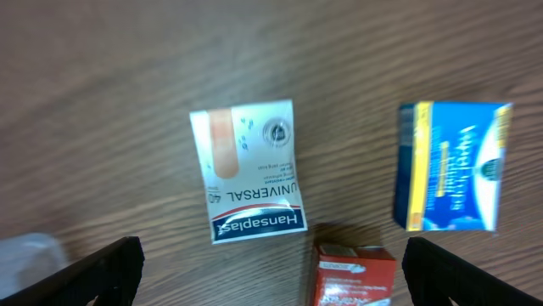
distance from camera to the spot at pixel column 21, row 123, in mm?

237 millimetres.

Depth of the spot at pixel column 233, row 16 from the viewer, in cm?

23.6 centimetres.

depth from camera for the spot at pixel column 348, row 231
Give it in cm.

26.5 centimetres.

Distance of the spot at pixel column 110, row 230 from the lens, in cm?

25.2 centimetres.

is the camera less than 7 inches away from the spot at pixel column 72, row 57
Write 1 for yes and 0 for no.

0

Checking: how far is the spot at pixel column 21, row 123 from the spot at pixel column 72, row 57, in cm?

7.3 centimetres.

